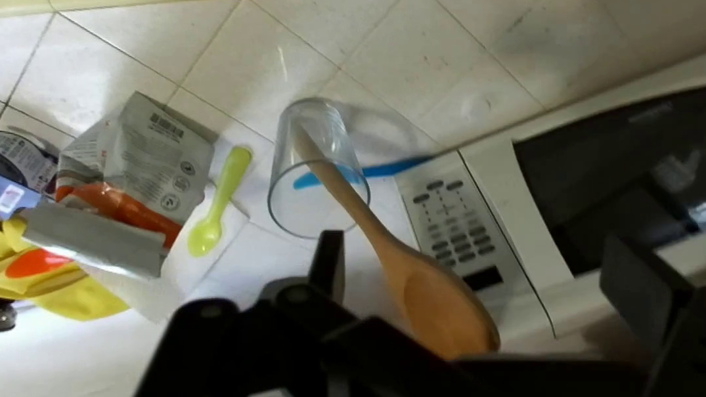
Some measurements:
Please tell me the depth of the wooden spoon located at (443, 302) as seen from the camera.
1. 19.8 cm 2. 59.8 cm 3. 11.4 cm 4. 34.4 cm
4. 34.4 cm
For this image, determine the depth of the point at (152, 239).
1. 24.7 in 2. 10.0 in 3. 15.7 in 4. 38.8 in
3. 15.7 in
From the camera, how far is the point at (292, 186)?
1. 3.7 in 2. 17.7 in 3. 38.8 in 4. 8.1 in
2. 17.7 in
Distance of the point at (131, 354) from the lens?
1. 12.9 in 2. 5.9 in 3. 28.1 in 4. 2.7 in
3. 28.1 in
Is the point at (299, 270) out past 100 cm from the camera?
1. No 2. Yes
1. No
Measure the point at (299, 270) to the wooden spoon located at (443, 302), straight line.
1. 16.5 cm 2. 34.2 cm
2. 34.2 cm
